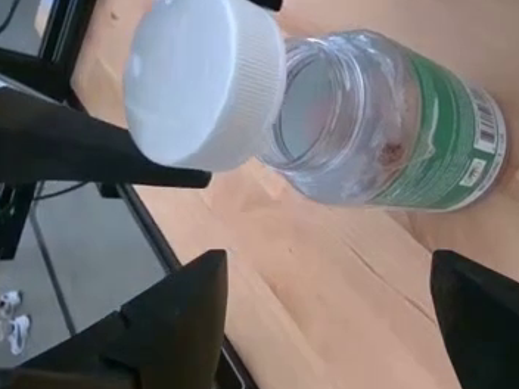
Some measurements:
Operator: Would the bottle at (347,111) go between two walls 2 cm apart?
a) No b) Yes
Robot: a
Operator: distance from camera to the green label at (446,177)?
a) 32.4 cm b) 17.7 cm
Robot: b
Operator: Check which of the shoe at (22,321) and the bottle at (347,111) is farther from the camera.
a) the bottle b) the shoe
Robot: b
